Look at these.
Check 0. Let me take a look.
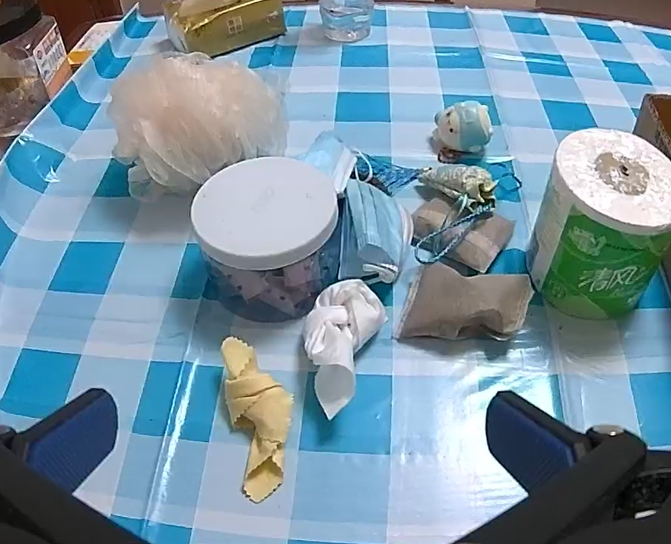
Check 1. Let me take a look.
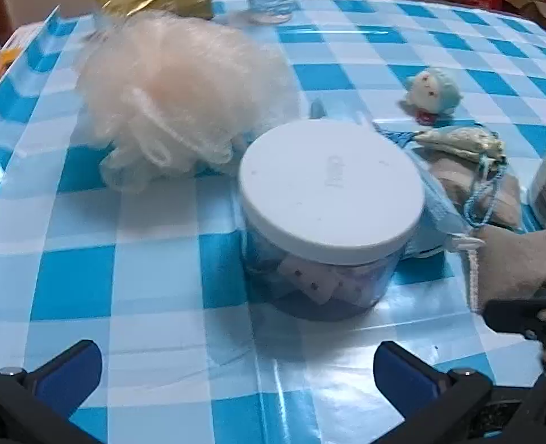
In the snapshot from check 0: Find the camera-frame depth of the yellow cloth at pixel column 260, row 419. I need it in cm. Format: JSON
{"result_cm": 33.1}
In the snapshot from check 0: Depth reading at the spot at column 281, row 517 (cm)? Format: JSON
{"result_cm": 30.8}
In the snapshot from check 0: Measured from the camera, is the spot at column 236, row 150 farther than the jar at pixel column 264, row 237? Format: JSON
{"result": true}
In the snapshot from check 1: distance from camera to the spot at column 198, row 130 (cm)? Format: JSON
{"result_cm": 25.1}
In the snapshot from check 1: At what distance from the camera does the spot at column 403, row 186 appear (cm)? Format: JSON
{"result_cm": 21.8}
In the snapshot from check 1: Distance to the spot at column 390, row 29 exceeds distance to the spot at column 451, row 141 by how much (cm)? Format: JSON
{"result_cm": 21.0}
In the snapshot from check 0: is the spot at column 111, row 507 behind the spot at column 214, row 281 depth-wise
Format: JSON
{"result": false}
